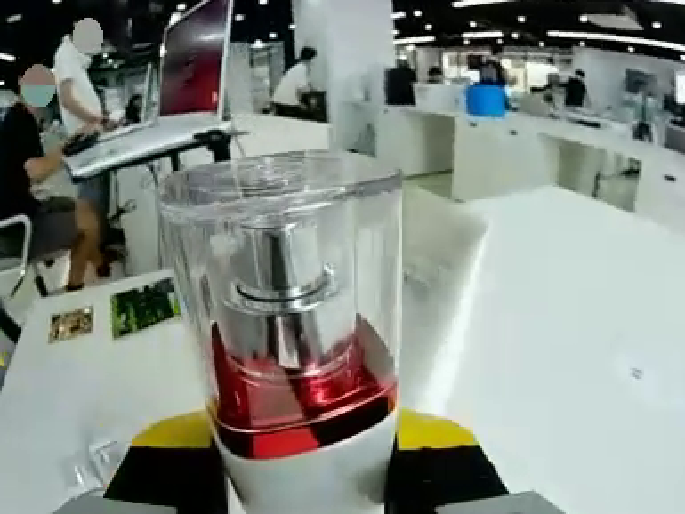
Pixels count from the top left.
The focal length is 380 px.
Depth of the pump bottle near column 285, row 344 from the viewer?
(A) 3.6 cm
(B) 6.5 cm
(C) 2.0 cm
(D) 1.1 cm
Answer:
B
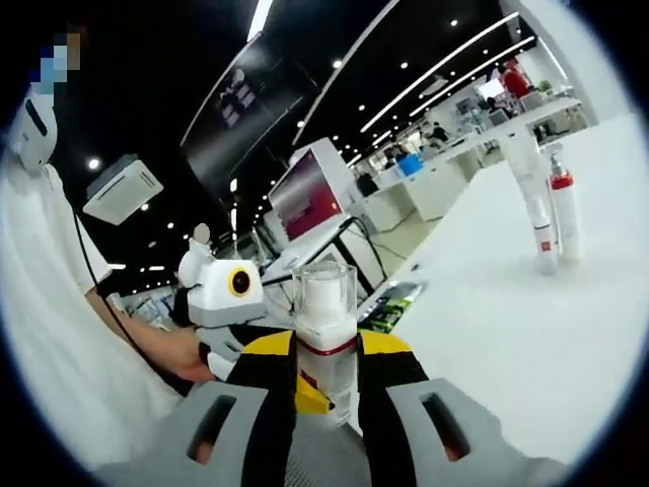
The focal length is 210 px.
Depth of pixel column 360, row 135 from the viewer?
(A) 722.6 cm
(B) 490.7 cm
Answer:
B
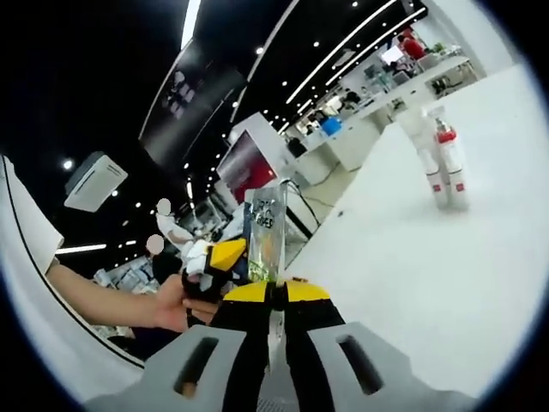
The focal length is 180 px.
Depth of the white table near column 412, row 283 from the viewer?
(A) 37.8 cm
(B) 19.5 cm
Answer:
B
